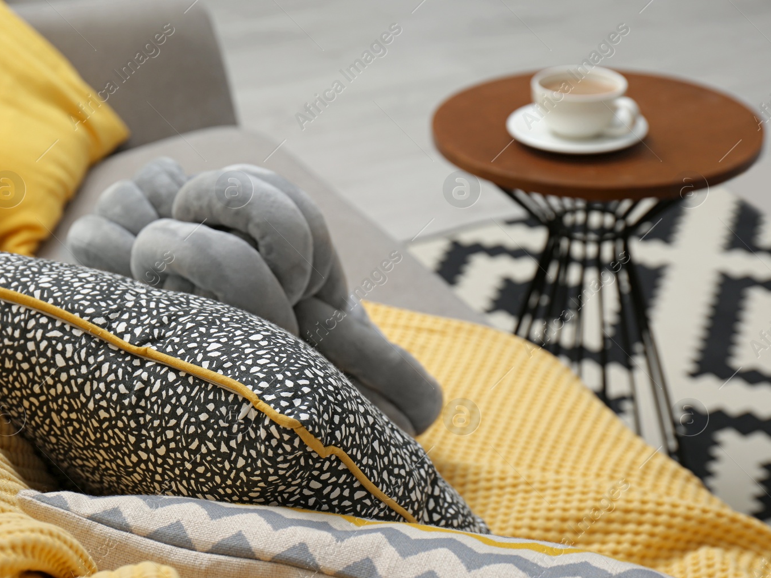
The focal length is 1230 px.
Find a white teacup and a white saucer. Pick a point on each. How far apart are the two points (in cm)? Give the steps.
White teacup: pixel (583, 102), depth ~ 132.0 cm
White saucer: pixel (565, 144), depth ~ 134.0 cm
Difference across the image ~ 4.5 cm
Depth difference = 134.0 - 132.0 = 2.0 cm
Straight-line distance = sqrt(difference across the image**2 + depth difference**2) = sqrt(4.5**2 + 2.0**2) = 4.9 cm
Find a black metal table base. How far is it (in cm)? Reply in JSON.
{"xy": [600, 306], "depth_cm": 152.6}
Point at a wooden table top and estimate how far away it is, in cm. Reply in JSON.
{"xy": [635, 171], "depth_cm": 129.4}
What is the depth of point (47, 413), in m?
0.881
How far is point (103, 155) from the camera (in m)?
1.489
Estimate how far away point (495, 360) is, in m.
1.200
